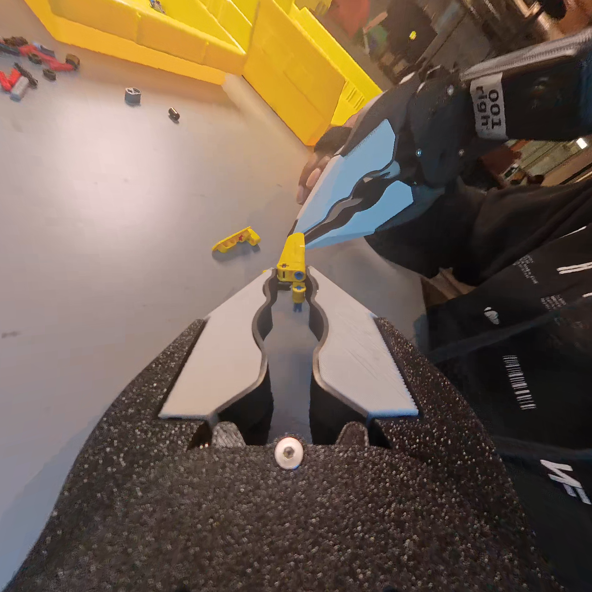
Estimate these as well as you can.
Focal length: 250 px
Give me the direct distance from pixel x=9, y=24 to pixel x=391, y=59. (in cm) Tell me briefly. Between pixel x=9, y=24 and pixel x=391, y=59, the distance is 488.1 centimetres.
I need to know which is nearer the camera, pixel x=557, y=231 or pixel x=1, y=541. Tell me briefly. Comparing pixel x=557, y=231 and pixel x=1, y=541, the smaller distance from the camera belongs to pixel x=1, y=541.
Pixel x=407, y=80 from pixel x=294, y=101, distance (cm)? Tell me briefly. The estimated distance from pixel x=294, y=101 to pixel x=407, y=80 is 28.0 centimetres.
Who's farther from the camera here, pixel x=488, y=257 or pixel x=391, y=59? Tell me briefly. Given pixel x=488, y=257 and pixel x=391, y=59, the farther one from the lens is pixel x=391, y=59.
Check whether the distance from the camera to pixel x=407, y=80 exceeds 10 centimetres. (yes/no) Yes.
